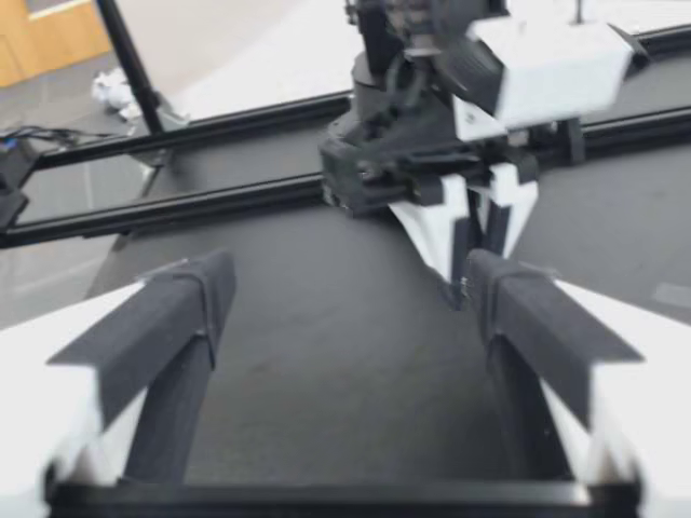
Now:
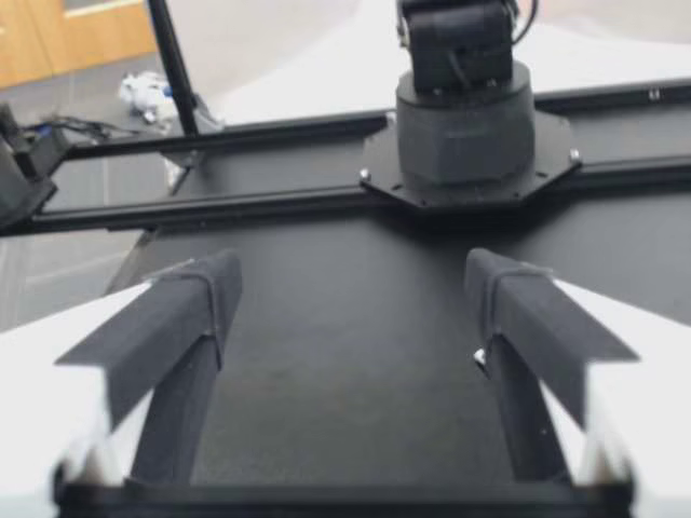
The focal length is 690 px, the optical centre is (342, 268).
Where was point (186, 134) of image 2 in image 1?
[152, 133]
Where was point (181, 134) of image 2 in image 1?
[147, 133]
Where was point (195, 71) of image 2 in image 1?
[155, 69]
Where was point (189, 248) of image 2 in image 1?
[163, 248]
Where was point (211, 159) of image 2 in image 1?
[180, 156]
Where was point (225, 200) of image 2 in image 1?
[195, 197]
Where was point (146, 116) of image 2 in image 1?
[121, 113]
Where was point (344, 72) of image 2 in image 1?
[305, 56]
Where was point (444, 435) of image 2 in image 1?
[420, 412]
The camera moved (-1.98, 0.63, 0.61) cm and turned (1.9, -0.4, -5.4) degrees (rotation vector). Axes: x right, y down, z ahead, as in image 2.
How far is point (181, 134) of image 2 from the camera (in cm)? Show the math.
Same point in image 1: (147, 133)
Lens distortion: small
Without the rotation = (147, 133) rotated by (-1.9, 0.4, 5.4) degrees = (166, 139)
Parallax in x = 166 - 181 = -15 px
Pixels from centre = 166 - 342 = -176 px
Depth = (focal length * move right - pixels from centre * move ahead) / parallax = (690 * (-1.98) - (-176) * 0.61) / (-15) = (-1366.2 - (-107.36)) / (-15) = -1258.84 / (-15) = 83.9 cm
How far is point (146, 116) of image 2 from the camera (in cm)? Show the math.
Same point in image 1: (121, 113)
Lens distortion: small
Without the rotation = (121, 113) rotated by (-1.9, 0.4, 5.4) degrees = (142, 118)
Parallax in x = 142 - 146 = -4 px, too small to triangulate
Estimated depth ≈ 284.0 cm
